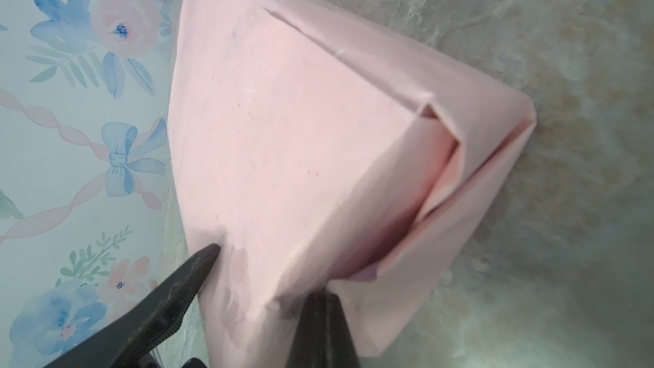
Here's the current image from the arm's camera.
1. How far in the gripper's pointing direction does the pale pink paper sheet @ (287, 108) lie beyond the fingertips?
approx. 3.3 cm
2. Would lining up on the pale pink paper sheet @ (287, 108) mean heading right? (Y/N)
N
